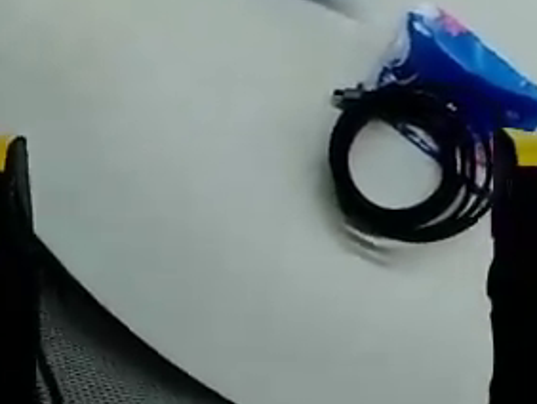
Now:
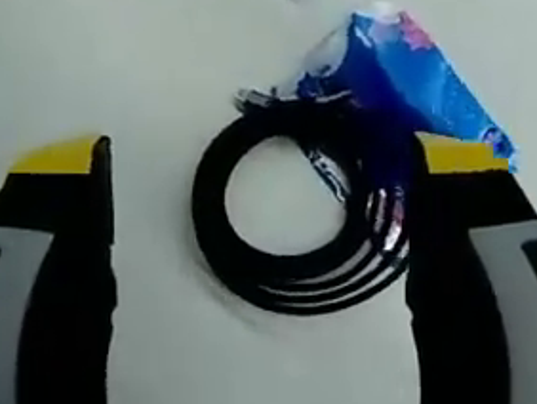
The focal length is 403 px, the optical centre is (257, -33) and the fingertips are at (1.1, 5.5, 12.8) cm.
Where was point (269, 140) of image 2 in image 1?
[369, 123]
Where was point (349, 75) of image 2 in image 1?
[416, 61]
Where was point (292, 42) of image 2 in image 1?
[361, 48]
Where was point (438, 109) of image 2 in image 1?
[484, 73]
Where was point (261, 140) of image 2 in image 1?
[364, 124]
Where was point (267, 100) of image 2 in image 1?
[359, 93]
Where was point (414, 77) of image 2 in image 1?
[463, 53]
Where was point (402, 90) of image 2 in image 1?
[460, 62]
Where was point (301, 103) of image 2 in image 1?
[387, 89]
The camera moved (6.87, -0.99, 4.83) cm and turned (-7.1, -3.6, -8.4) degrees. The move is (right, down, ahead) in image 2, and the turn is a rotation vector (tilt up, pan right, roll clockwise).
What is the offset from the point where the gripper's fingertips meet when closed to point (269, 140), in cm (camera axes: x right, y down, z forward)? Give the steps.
Match in image 1: (369, 123)
Lens distortion: too large to triangulate
Estimated depth ≈ 20.5 cm
Right of the camera ≈ 0.6 cm
Down from the camera ≈ 9.5 cm
From the fingertips = (right, down, depth) - fingertips = (0.6, 9.5, 20.5) - (1.1, 5.5, 12.8) = (-0.5, 4.0, 7.7) cm
Between the fingers? no
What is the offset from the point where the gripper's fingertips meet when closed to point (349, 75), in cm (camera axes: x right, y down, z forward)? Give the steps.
Match in image 1: (416, 61)
Lens distortion: too large to triangulate
Estimated depth ≈ 21.5 cm
Right of the camera ≈ 5.1 cm
Down from the camera ≈ 6.0 cm
From the fingertips = (right, down, depth) - fingertips = (5.1, 6.0, 21.5) - (1.1, 5.5, 12.8) = (4.0, 0.5, 8.7) cm
Between the fingers? no
